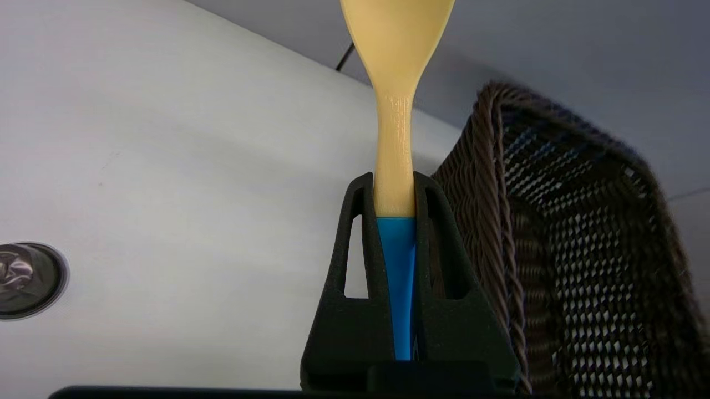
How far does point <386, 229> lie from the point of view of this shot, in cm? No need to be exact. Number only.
12

